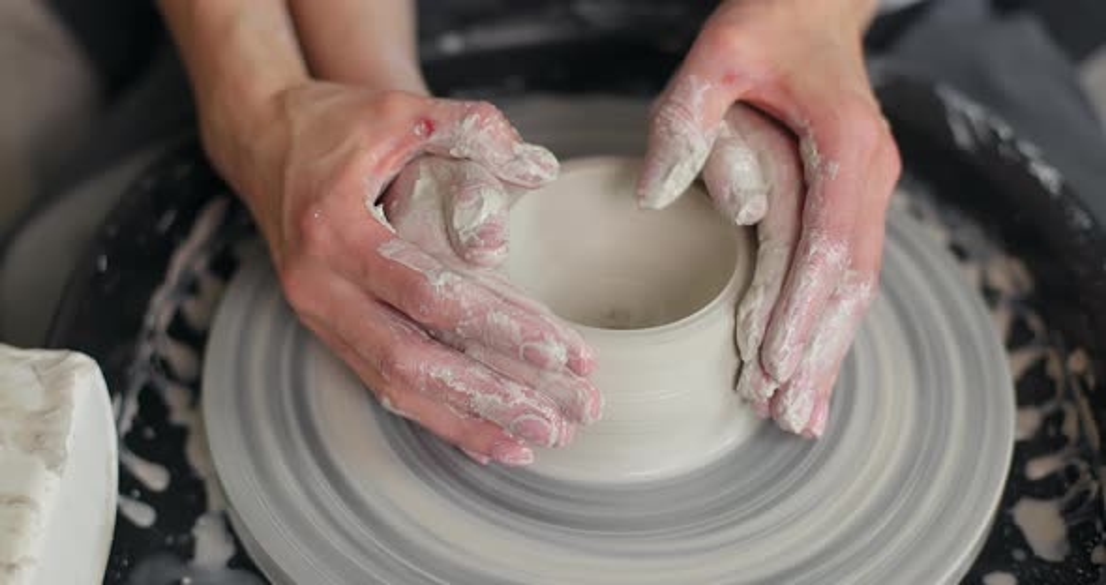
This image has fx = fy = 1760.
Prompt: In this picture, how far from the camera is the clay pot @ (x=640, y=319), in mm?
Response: 809 millimeters

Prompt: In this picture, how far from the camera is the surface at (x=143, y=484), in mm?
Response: 719 millimeters

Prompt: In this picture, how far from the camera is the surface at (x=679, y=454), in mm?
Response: 718 millimeters

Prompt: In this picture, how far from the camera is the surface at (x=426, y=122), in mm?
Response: 705 millimeters

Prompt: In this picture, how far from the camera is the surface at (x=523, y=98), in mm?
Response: 888 millimeters

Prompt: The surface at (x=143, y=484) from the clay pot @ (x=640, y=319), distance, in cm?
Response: 23.6 centimeters

